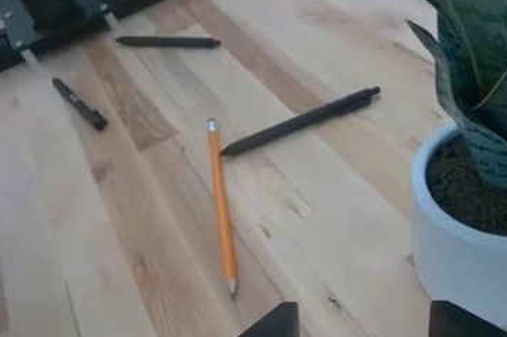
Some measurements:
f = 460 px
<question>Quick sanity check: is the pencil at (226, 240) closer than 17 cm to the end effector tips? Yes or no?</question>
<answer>no</answer>
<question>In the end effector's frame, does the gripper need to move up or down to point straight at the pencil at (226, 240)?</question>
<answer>down</answer>
